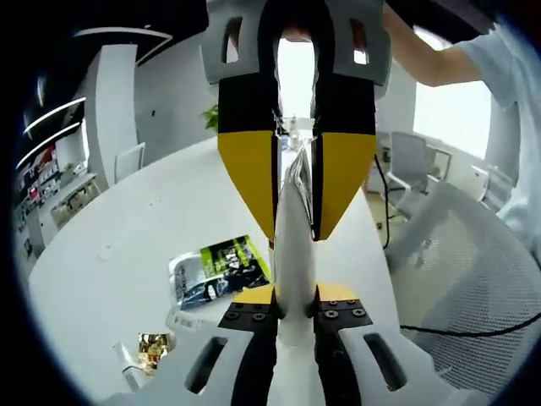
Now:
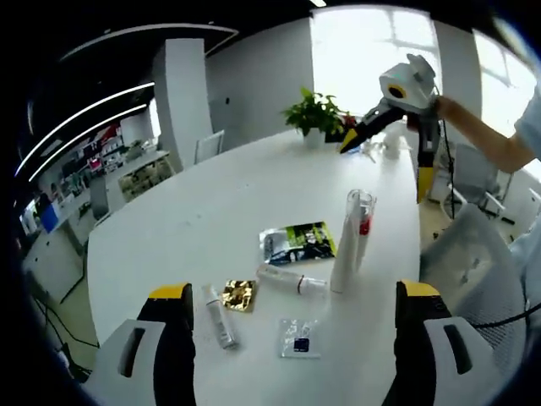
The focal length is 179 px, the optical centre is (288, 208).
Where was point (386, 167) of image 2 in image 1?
hidden
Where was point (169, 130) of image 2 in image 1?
[96, 150]
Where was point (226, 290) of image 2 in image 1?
[141, 348]
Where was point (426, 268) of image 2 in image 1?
[397, 272]
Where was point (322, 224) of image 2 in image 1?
[246, 239]
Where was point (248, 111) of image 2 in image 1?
[174, 122]
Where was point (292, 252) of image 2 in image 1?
[210, 285]
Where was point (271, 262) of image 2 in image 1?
[185, 304]
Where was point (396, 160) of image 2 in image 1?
hidden
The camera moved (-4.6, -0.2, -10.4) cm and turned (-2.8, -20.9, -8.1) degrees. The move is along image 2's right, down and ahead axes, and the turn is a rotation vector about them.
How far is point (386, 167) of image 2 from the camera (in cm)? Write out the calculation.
Match in image 1: hidden, so can't triangulate
Depth by eye ≈ 73.1 cm
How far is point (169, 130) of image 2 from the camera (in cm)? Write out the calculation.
Match in image 1: (96, 150)
Lens distortion: too large to triangulate
Depth by eye ≈ 200.3 cm
